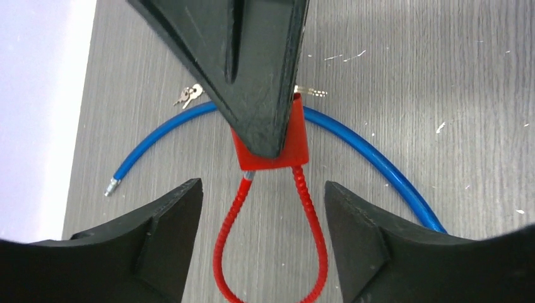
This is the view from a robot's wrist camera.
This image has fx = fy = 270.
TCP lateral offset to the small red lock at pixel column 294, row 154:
right 1.5 centimetres
